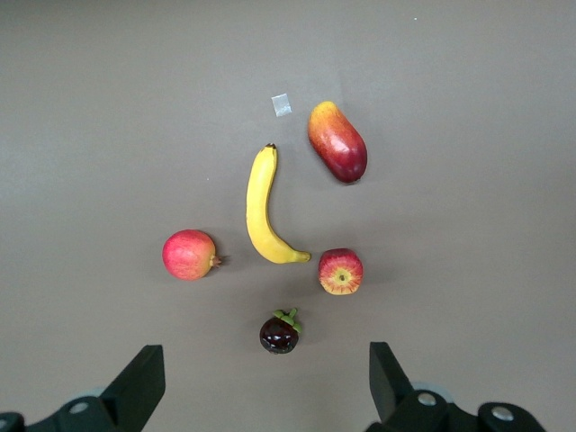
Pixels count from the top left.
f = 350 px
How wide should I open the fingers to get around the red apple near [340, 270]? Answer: Roughly 6.4 centimetres.
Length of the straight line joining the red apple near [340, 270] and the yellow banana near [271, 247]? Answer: Close to 11.0 centimetres.
